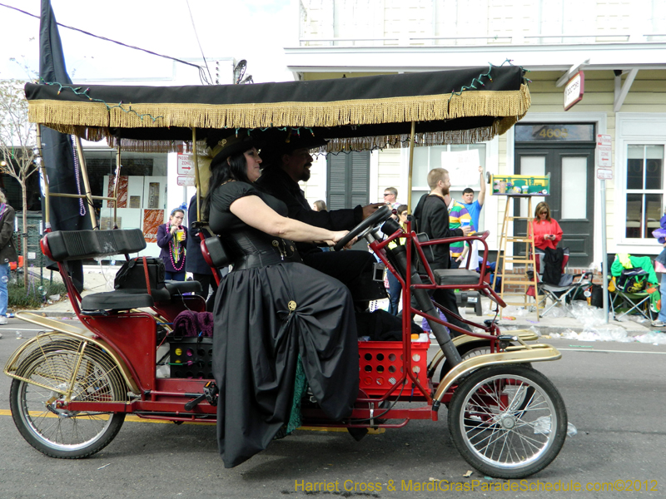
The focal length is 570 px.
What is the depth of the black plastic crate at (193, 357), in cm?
379.5
